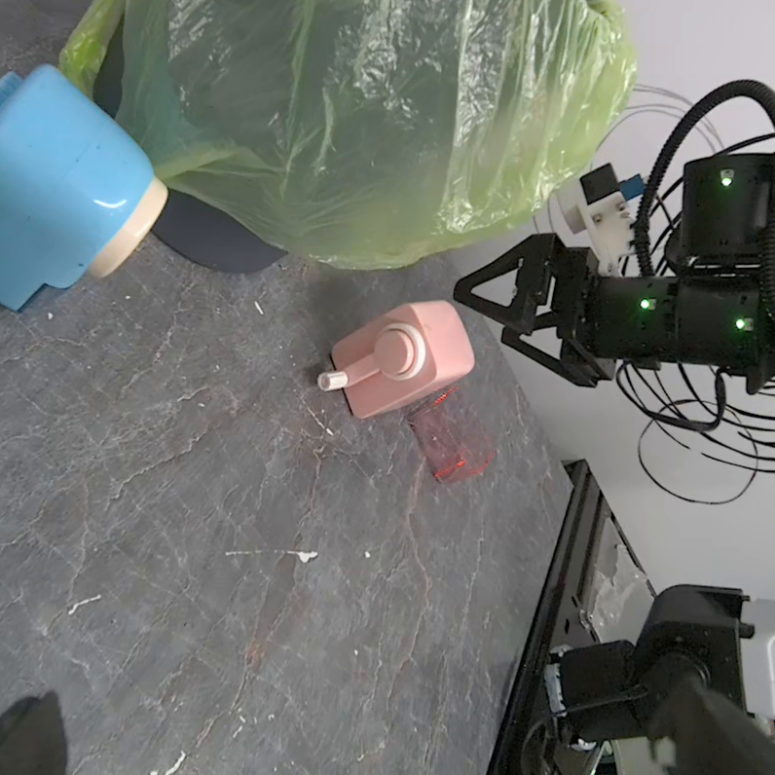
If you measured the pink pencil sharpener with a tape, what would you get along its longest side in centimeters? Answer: ~9.8 centimetres.
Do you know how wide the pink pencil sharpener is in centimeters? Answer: ~5.7 centimetres.
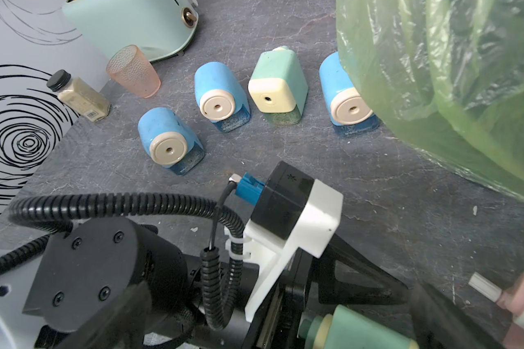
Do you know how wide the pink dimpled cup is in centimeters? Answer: ~6.6 centimetres.
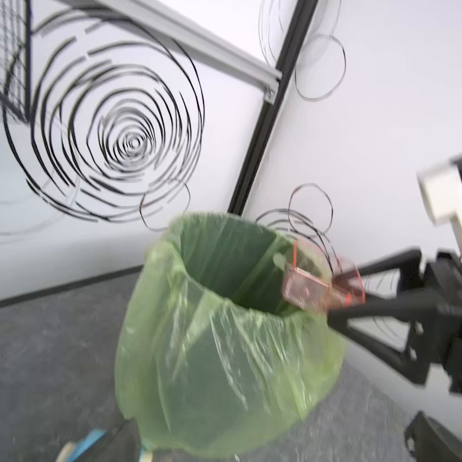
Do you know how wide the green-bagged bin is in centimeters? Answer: ~21.3 centimetres.
